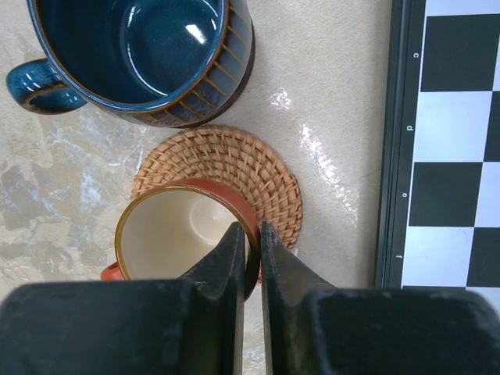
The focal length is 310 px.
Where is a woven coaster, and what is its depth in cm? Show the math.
Location: (226, 155)
Opposite edges: (151, 152), (301, 201)
Apparent span = √((301 − 151)² + (201 − 152)²) = 158 px
Actual span ≈ 9.5 cm
Depth = focal length × actual span ÷ apparent span = 310 × 9.5 ÷ 158 = 18.6 cm
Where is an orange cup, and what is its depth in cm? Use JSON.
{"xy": [173, 224], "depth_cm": 16.0}
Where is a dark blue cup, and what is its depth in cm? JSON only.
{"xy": [160, 62], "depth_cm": 17.2}
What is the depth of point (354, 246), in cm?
19.3
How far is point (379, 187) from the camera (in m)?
0.18
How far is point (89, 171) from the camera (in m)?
0.19
